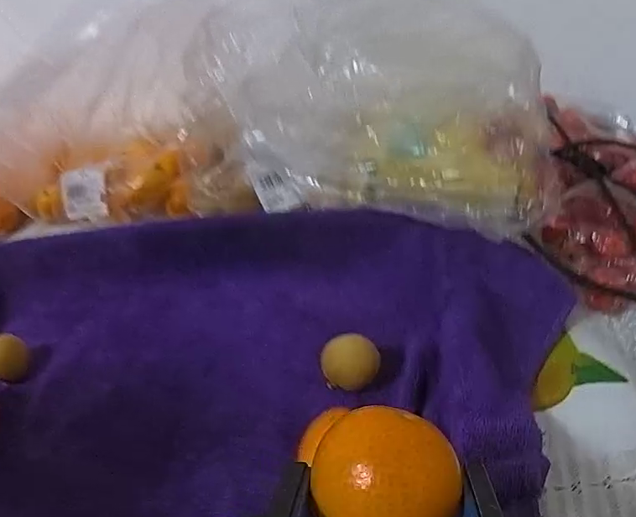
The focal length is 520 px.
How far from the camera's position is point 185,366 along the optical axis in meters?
0.25

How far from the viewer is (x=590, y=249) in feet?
0.82

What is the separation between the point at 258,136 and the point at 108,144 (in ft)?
0.40

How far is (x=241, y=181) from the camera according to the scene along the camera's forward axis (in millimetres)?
315

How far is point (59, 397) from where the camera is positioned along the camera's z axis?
0.794 ft

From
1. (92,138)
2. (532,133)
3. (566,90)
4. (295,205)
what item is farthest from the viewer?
(566,90)

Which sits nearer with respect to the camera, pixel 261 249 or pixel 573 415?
pixel 573 415

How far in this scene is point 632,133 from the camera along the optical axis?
32.0cm

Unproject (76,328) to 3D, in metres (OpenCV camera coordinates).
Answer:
(-0.145, 0.036, 0.284)

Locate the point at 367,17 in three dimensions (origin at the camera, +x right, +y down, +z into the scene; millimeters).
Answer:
(19, -113, 221)

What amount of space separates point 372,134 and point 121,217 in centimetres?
19.4

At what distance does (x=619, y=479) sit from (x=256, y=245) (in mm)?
218

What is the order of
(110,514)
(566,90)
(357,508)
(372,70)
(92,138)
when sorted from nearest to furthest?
(357,508), (110,514), (372,70), (92,138), (566,90)

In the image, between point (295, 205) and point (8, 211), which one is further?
point (8, 211)

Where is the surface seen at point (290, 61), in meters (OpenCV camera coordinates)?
(-0.016, -0.101, 0.251)

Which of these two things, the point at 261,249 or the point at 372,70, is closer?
the point at 372,70

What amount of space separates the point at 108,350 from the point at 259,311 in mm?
87

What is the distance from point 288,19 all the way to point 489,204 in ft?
0.44

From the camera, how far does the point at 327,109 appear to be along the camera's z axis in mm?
267

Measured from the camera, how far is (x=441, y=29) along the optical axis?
8.20 inches

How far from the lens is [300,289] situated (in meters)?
0.28

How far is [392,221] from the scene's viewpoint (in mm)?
271

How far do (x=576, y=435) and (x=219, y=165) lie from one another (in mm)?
244
